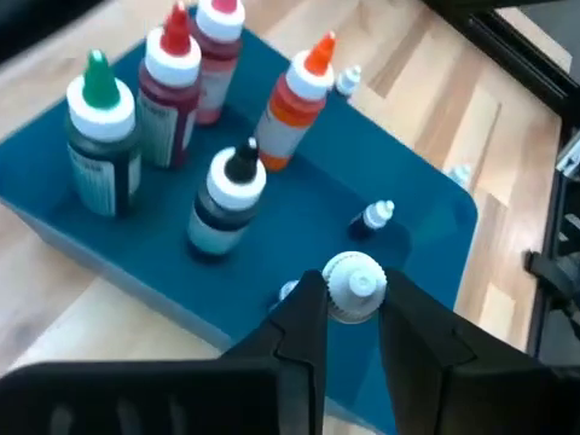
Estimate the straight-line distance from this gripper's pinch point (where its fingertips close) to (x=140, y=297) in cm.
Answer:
17.0

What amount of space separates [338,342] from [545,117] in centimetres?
47.7

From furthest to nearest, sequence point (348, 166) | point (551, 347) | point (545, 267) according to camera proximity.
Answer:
point (545, 267)
point (551, 347)
point (348, 166)

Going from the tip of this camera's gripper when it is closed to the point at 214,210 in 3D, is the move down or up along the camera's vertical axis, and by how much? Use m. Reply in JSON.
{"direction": "up", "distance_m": 0.023}

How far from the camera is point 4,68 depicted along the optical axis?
0.925ft

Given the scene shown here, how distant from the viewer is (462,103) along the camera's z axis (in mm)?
467

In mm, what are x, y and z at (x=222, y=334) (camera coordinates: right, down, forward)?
(-35, 61, 208)

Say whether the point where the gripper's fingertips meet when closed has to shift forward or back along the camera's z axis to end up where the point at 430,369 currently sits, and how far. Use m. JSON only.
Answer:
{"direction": "back", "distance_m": 0.046}

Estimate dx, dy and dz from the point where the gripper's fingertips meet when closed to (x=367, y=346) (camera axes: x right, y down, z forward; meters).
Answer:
(0.040, 0.077, 0.181)

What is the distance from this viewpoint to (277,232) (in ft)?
1.00

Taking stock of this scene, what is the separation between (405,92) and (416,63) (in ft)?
0.20

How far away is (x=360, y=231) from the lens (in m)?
0.32

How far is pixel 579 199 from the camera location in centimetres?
61.4

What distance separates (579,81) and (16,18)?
27.18 inches

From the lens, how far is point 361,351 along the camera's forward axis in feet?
0.94

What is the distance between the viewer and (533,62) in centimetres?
54.9

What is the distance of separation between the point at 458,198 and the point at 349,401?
172 mm

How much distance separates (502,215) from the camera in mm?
409

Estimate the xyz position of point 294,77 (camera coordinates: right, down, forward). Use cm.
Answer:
(0.3, -8.6, 24.2)

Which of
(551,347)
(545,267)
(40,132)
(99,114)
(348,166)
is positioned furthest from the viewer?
(545,267)

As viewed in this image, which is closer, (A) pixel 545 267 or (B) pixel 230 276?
(B) pixel 230 276

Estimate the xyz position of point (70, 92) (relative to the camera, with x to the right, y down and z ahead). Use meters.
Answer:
(-0.098, -0.056, 0.183)

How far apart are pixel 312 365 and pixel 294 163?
0.931 ft

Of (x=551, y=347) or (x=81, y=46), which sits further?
(x=551, y=347)

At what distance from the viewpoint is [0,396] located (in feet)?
0.12

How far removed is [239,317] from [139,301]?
64 mm
